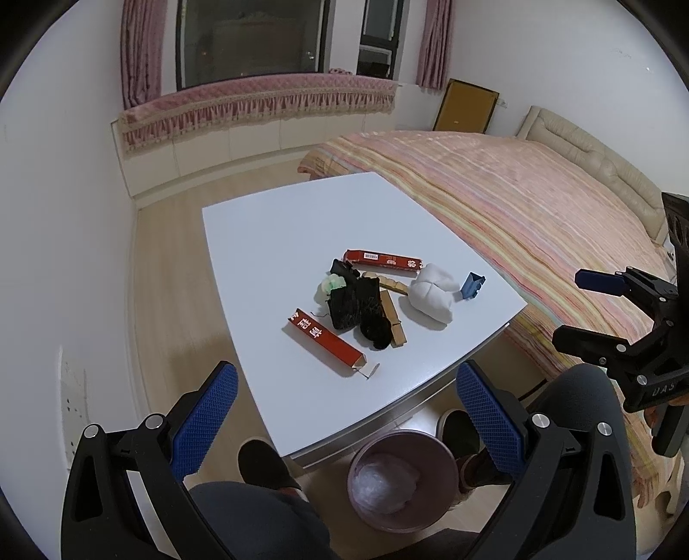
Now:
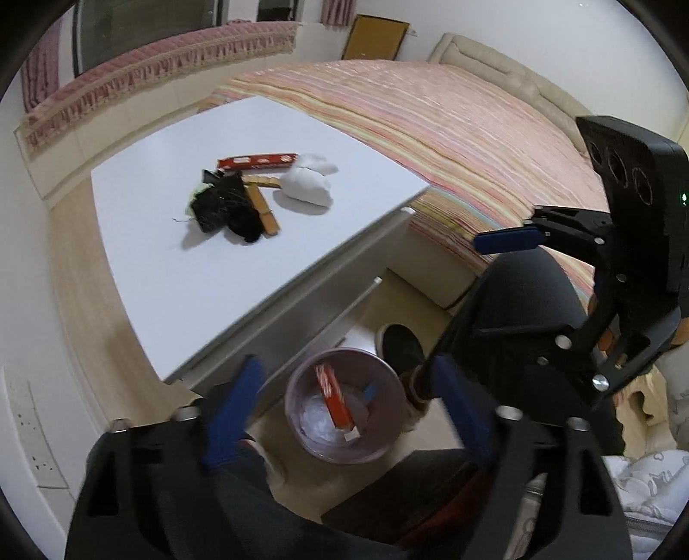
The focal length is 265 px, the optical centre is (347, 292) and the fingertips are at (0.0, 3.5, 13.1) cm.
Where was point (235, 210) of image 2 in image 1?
[371, 318]
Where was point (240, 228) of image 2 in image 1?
[373, 336]
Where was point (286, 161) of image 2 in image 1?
[411, 266]
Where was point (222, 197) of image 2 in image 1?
[358, 301]
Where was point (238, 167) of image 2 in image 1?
[368, 263]
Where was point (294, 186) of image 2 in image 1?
[422, 301]
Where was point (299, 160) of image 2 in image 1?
[426, 272]
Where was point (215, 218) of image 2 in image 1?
[350, 320]
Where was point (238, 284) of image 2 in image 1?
[366, 389]
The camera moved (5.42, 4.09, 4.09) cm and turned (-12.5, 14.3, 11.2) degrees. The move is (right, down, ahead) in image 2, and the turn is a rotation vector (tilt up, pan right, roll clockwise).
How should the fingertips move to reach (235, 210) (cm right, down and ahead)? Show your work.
Same point in image 1: (371, 318)
Lens distortion: too large to triangulate
Depth by eye ≈ 20.8 cm
Right of the camera ≈ -9.7 cm
Down from the camera ≈ -7.1 cm
From the fingertips = (right, down, depth) - fingertips = (-9.7, -7.1, 20.8) - (0.0, 3.5, 13.1) = (-9.7, -10.6, 7.7) cm
Would closing now pinch that exact spot? no
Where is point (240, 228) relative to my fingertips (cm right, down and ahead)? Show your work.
Same point in image 1: (373, 336)
Lens distortion: too large to triangulate
Depth by eye ≈ 20.5 cm
Right of the camera ≈ -9.0 cm
Down from the camera ≈ -5.4 cm
From the fingertips = (right, down, depth) - fingertips = (-9.0, -5.4, 20.5) - (0.0, 3.5, 13.1) = (-9.0, -8.9, 7.4) cm
Would closing now pinch that exact spot? no
